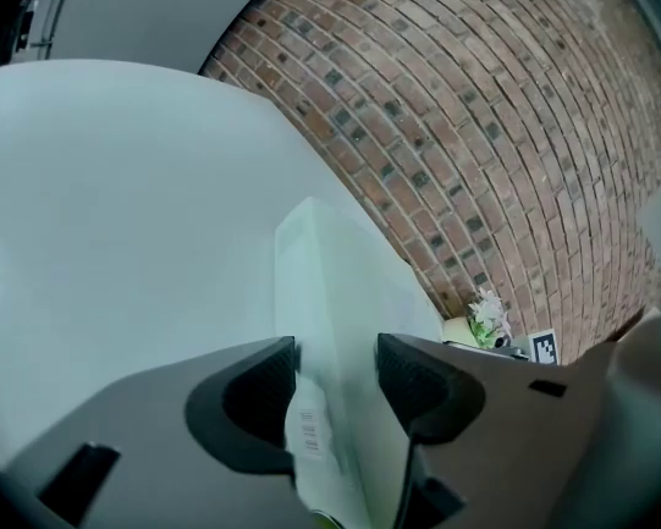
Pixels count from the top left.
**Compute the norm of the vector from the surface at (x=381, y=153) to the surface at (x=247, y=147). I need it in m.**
Roughly 0.334 m in a straight line.

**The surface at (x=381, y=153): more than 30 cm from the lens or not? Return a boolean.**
True

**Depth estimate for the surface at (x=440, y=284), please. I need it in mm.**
The surface at (x=440, y=284) sits about 541 mm away.

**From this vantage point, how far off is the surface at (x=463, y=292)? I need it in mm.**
Depth: 528 mm.

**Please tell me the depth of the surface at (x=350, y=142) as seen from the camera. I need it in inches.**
Maybe 16.7 in.

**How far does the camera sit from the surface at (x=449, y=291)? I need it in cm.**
Looks like 54.4 cm.

